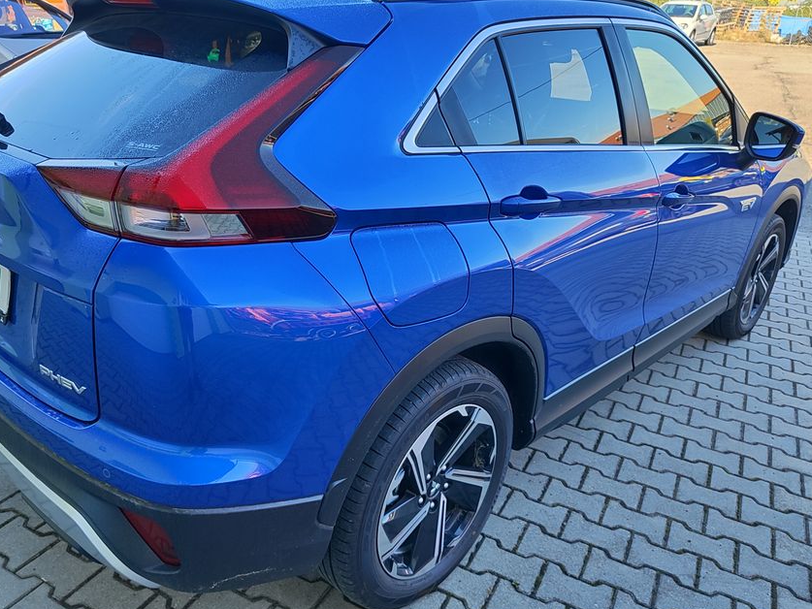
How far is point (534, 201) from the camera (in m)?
1.66
